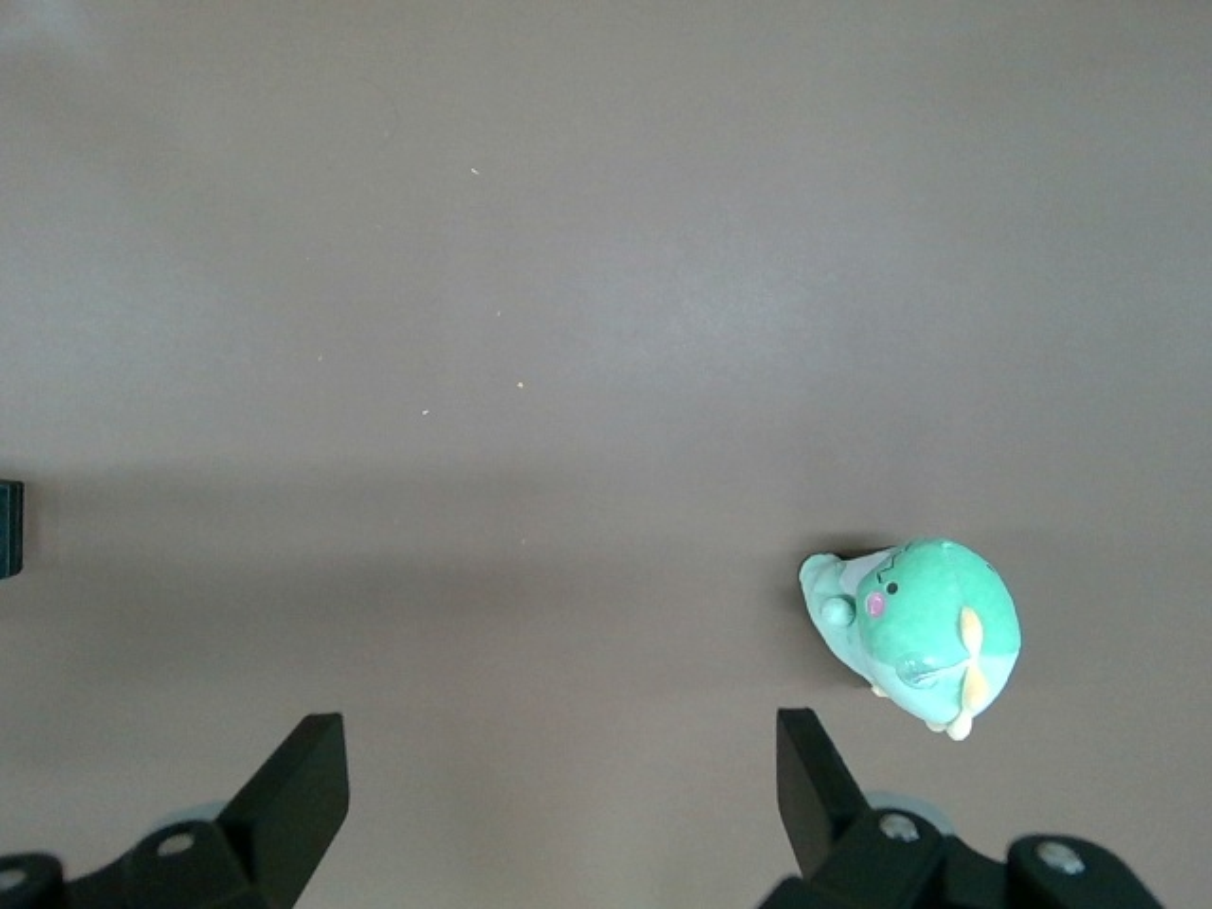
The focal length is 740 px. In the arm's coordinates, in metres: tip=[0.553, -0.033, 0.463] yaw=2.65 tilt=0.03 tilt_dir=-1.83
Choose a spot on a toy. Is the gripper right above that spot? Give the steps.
Toy: pixel (919, 616)
Going straight down, the gripper lands at: (596, 477)
Offset right in the image ≈ 0.210 m
Offset up in the image ≈ -0.072 m
Image right, in the arm's axes = (cos(yaw), sin(yaw)) = (cos(2.65), sin(2.65)) = (-0.882, 0.472)
Image up, in the arm's axes = (-sin(yaw), cos(yaw)) = (-0.472, -0.882)
Move = offset right * image right + offset up * image up = 0.210 * (-0.882, 0.472) + (-0.072) * (-0.472, -0.882) = (-0.151, 0.163) m
Goal = tip + move = (0.553, -0.033) + (-0.151, 0.163) = (0.402, 0.130) m
Length of the move = sqrt((-0.151)^2 + 0.163^2) = 0.222 m
Lined up (within 0.02 m)? 0.222 >= 0.02, so no
